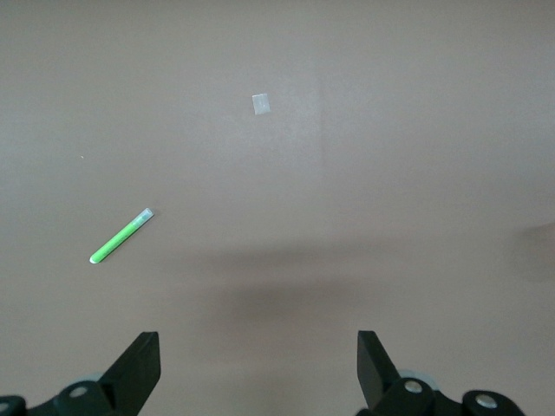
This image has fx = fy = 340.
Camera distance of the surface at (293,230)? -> Around 550 millimeters.
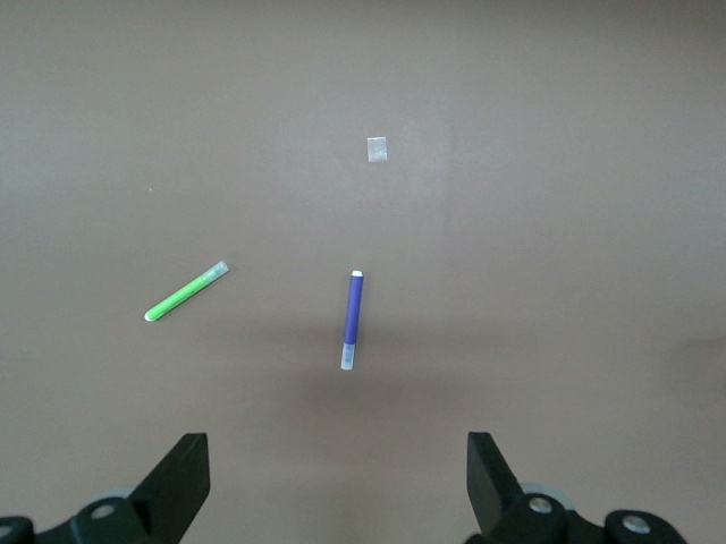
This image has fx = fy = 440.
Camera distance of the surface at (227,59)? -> Around 557 millimeters.
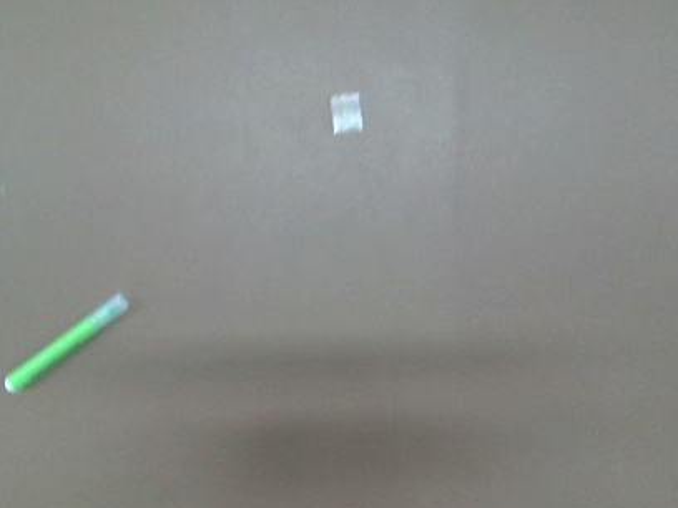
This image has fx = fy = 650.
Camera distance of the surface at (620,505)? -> Around 562 millimeters.
